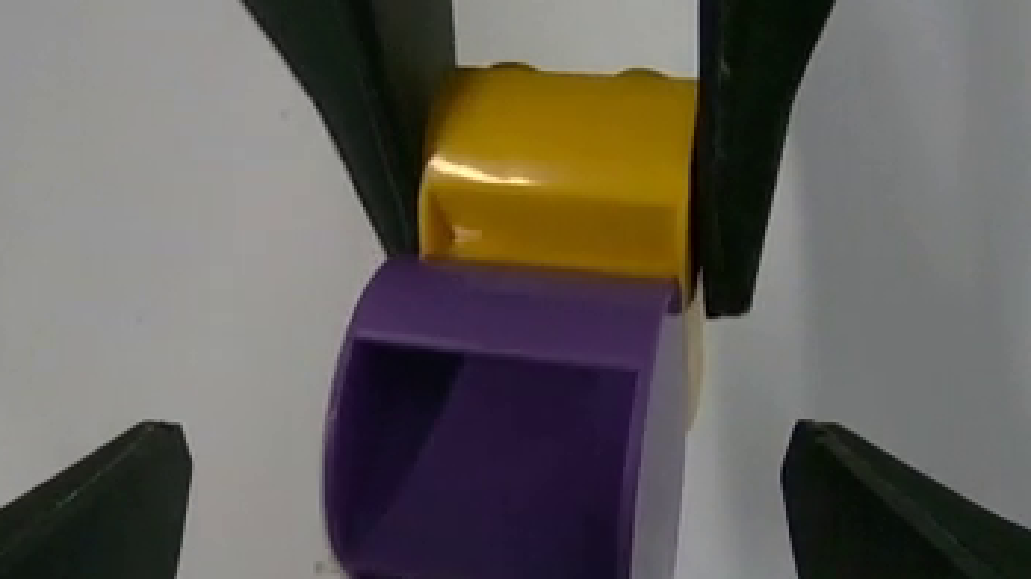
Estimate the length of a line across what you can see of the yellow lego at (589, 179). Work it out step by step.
Real size ≈ 3.0 cm
Opposite edges: (427, 172), (690, 184)
Apparent size = √((690 - 427)² + (184 - 172)²) = 263 px
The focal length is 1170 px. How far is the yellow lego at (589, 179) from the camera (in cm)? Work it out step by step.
Depth = focal length × real size / apparent size = 1170 × 3.0 / 263 = 13.3 cm
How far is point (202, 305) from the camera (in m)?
0.473
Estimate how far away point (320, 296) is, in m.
0.430
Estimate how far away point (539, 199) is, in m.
0.133
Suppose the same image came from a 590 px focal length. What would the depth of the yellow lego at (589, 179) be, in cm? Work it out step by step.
Depth = focal length × real size / apparent size = 590 × 3.0 / 263 = 6.7 cm
